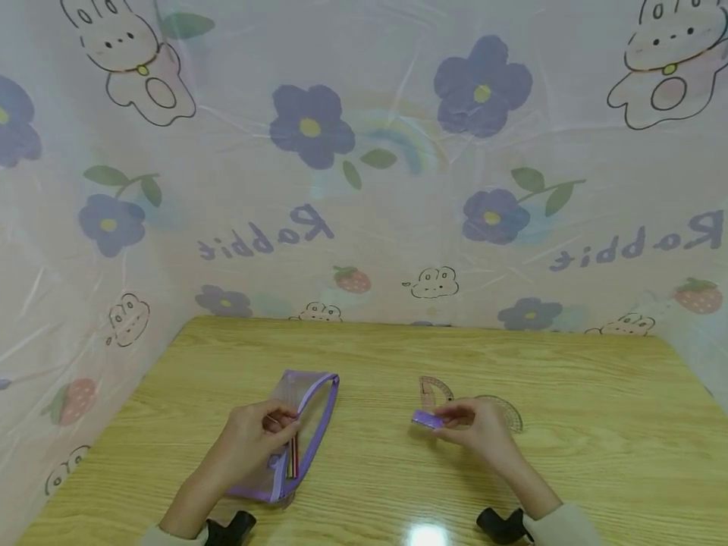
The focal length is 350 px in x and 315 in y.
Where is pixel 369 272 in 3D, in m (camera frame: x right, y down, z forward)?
(0.011, -0.002, 0.652)

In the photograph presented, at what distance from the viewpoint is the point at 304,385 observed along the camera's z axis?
63.0cm

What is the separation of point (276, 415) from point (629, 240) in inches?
24.21

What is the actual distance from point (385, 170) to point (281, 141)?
5.85 inches

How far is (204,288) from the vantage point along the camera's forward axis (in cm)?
73.4

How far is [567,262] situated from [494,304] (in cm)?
15.8

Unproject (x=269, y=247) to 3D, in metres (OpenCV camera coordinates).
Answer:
(-0.163, -0.049, 0.626)

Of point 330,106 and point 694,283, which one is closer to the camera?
point 330,106

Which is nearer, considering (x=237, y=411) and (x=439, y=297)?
(x=237, y=411)

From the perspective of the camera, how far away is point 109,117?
489 mm

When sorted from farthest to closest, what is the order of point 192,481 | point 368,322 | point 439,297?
1. point 368,322
2. point 439,297
3. point 192,481

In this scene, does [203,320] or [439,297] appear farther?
[203,320]

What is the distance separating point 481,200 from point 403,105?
18.9 centimetres

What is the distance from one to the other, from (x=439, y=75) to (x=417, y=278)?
1.163 ft

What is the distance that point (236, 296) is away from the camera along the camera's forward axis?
74.5cm

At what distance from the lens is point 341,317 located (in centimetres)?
76.1

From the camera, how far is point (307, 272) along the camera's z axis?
0.670 metres

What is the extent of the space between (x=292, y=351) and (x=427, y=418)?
30.7 centimetres

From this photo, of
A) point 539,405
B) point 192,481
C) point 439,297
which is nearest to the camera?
point 192,481

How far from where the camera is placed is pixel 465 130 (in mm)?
449

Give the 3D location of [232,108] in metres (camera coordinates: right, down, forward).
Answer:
(-0.169, -0.236, 0.470)

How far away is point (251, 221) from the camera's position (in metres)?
0.591

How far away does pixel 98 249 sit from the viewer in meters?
0.555
